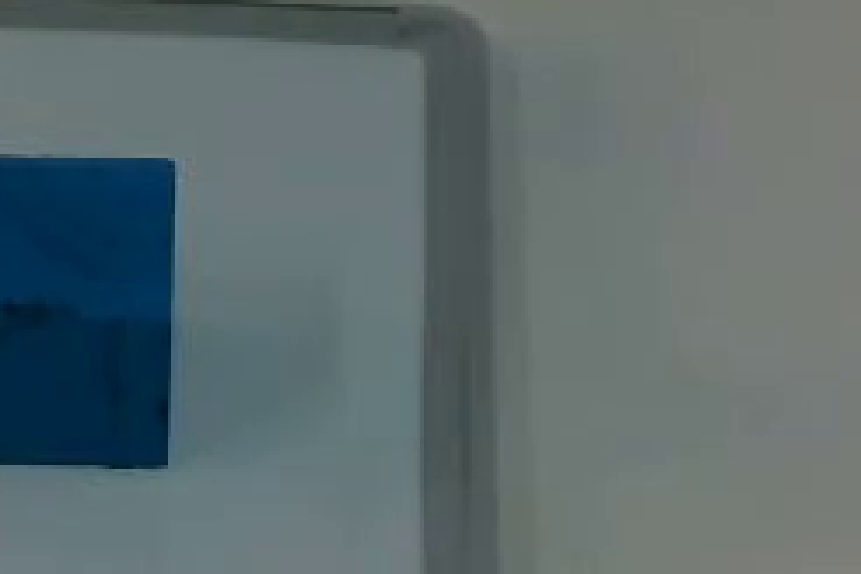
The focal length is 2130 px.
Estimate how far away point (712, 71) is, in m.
0.569
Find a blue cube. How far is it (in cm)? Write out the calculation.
Pixel: (64, 243)
Edges: (57, 159), (57, 463)
Size in pixels = 463 - 159 = 304 px
Real size ≈ 6.7 cm
Depth = focal length · real size / size in pixels = 2130 · 6.7 / 304 = 46.9 cm
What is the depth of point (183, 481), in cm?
47.3
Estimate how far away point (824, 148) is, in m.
0.547
